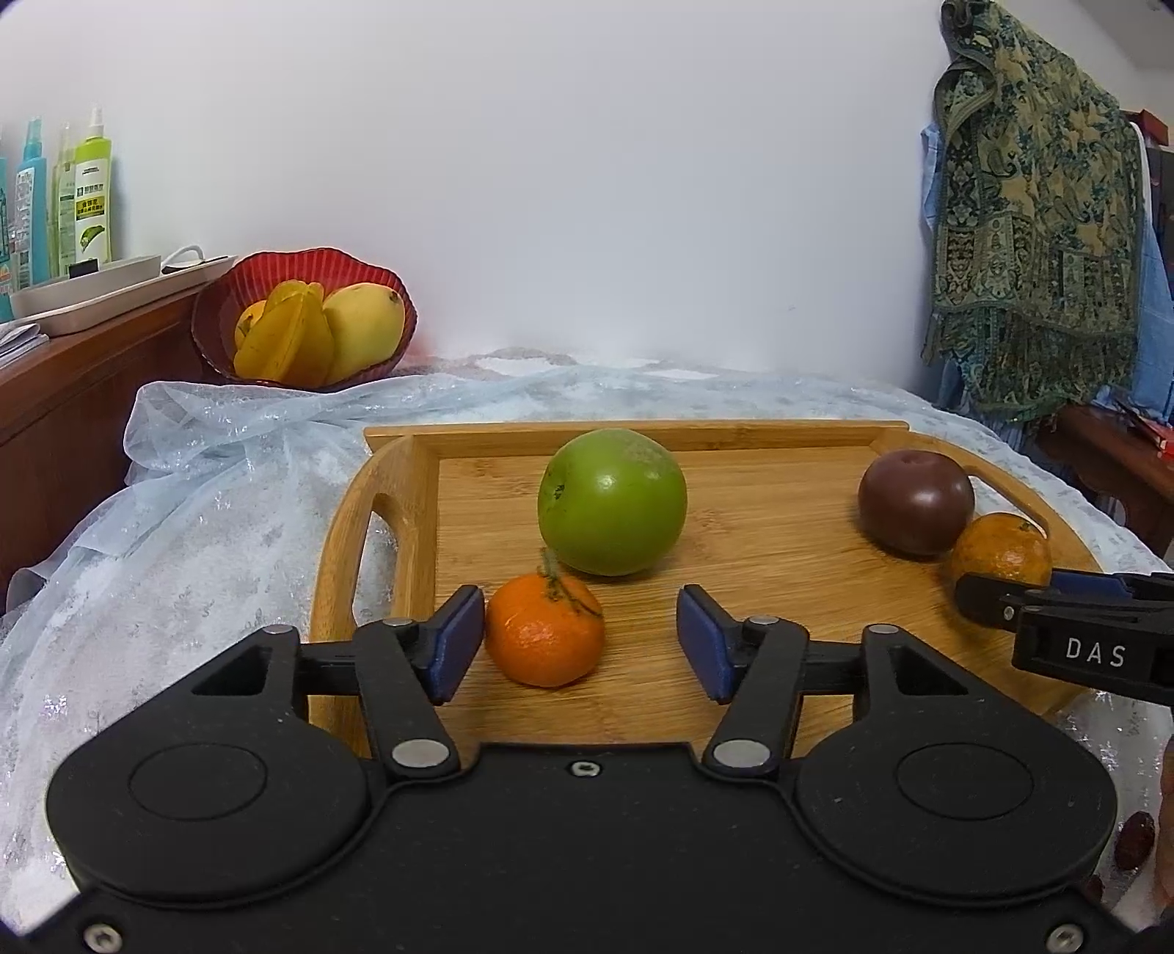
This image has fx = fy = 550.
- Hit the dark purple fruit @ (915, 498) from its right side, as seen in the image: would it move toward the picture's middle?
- yes
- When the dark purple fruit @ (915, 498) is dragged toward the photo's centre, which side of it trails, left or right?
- right
